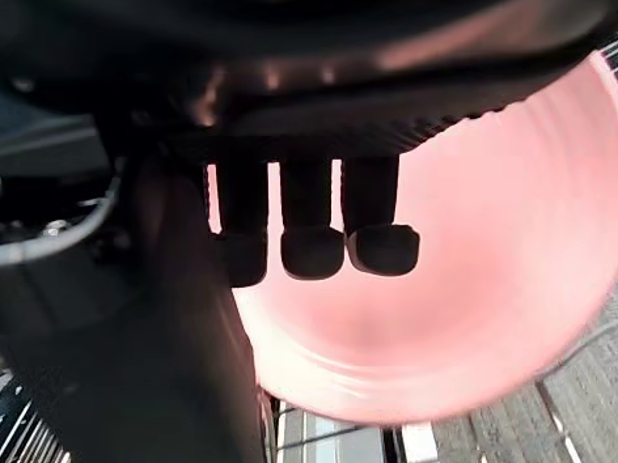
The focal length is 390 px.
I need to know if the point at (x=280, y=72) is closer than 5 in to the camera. yes
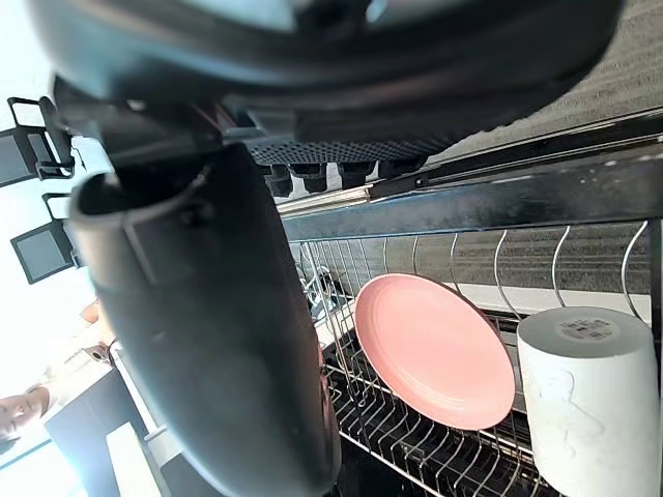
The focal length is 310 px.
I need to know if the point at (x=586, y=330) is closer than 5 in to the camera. no
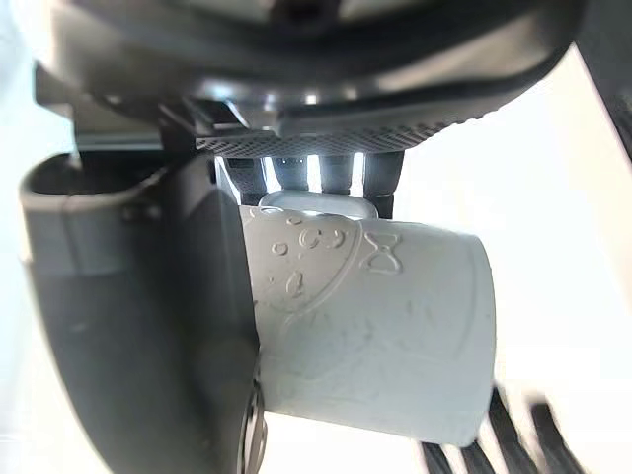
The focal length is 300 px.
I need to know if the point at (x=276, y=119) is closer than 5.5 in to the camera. yes
